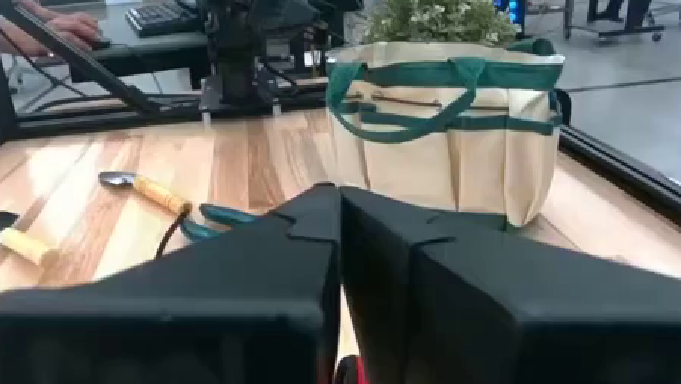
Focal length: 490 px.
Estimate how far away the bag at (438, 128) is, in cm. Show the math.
Real span ≈ 18.0 cm
Opposite edges: (331, 123), (557, 134)
Span in pixels = √((557 − 331)² + (134 − 123)²) = 226 px
Distance = focal length × real span ÷ span in pixels = 490 × 18.0 ÷ 226 = 39.0 cm
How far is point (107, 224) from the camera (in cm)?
48.0
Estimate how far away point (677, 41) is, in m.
4.05
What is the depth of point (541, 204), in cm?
40.5
